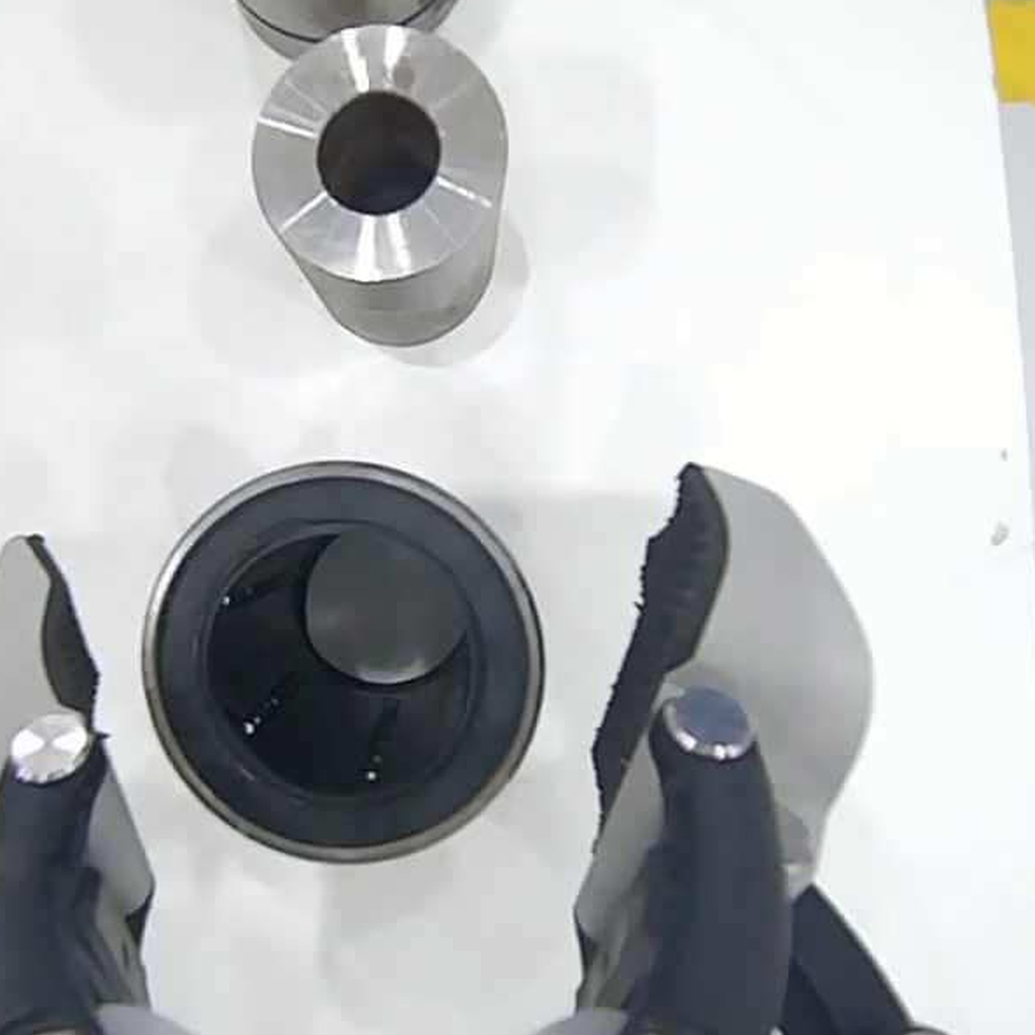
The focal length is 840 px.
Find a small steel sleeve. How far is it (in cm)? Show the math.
Pixel: (382, 182)
Endpoints: (254, 185), (502, 185)
Span in the image = 502 - 254 = 248 px
Real span ≈ 3.6 cm
Distance from the camera = focal length × real span / span in the image = 840 × 3.6 / 248 = 12.2 cm
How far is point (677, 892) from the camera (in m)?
0.070
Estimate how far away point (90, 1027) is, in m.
0.062
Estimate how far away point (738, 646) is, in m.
0.087
